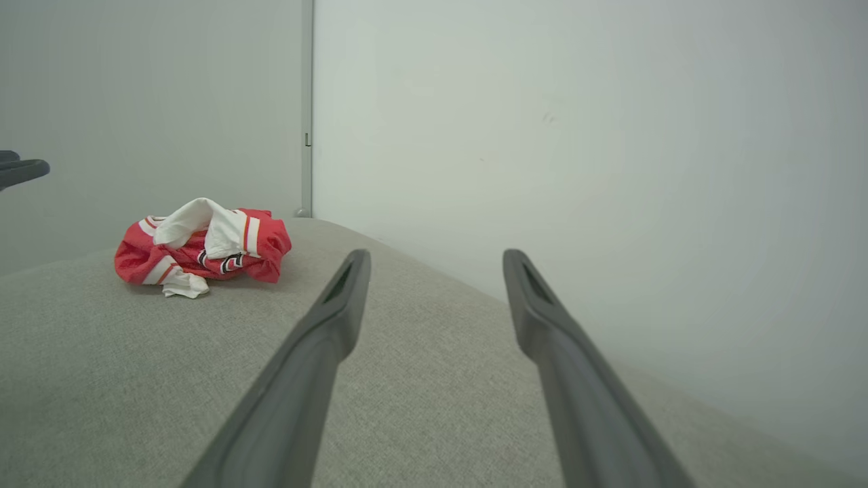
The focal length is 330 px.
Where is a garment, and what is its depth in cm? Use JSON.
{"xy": [203, 247], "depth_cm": 37.4}
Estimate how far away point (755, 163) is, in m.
0.399
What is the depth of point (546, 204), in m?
0.574
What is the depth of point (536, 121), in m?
0.562
